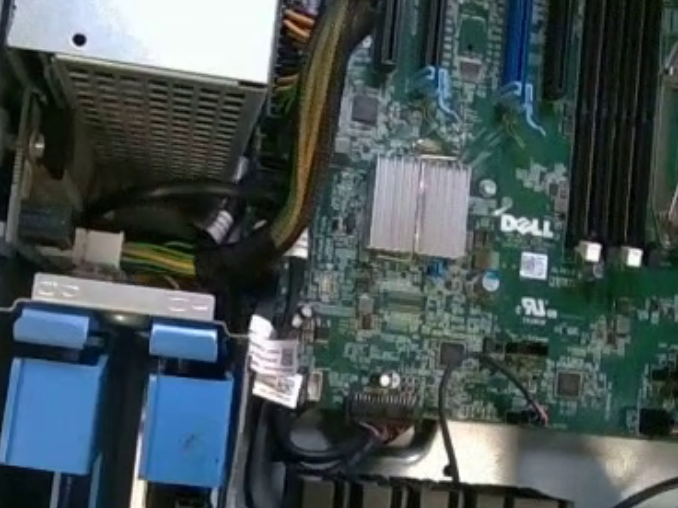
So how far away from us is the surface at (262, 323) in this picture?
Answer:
roughly 25.7 cm
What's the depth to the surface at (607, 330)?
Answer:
roughly 34.9 cm
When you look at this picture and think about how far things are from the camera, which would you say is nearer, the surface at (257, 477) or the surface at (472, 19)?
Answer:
the surface at (257, 477)
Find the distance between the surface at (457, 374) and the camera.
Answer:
roughly 32.9 cm
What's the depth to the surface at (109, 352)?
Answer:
roughly 17.8 cm
